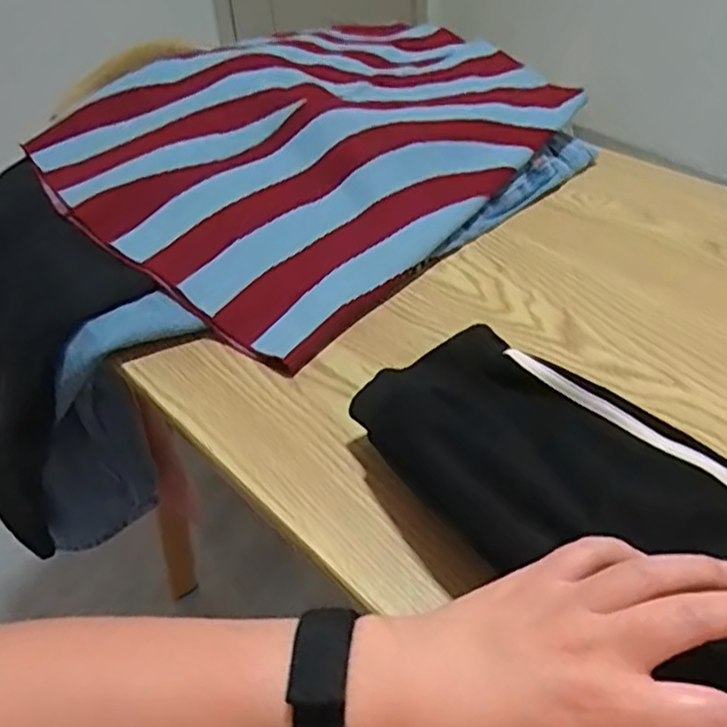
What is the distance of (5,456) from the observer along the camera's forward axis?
613 mm

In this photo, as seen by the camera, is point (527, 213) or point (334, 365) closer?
point (334, 365)

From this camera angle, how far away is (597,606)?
27.1 cm

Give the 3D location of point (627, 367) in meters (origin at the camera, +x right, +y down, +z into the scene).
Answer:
(0.197, 0.003, 0.510)

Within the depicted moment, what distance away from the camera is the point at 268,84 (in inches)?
28.04

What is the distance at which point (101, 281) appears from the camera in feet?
1.732

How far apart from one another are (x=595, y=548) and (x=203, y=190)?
468 mm

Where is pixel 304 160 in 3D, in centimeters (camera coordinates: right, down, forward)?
(-5.7, -19.7, 66.4)

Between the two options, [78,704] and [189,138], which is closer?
[78,704]

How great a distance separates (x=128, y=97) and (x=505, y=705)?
693 mm

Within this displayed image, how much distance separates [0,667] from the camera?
10.86 inches

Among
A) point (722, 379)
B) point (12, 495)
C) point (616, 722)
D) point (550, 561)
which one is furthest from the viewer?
point (12, 495)

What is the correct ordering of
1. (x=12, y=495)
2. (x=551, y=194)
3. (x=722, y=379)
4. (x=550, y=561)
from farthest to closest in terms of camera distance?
1. (x=551, y=194)
2. (x=12, y=495)
3. (x=722, y=379)
4. (x=550, y=561)

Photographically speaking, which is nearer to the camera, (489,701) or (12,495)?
(489,701)

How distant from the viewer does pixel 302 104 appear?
2.261 ft

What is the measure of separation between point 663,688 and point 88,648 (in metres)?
0.226

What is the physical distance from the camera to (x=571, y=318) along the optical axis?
55.4 centimetres

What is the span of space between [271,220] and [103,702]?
1.417 ft

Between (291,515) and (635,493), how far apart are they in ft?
0.658

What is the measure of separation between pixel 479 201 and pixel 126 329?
1.134 feet

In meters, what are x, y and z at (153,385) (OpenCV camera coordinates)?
(-0.158, 0.017, 0.513)

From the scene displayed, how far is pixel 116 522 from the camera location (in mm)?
696

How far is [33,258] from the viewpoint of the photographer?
55.4cm
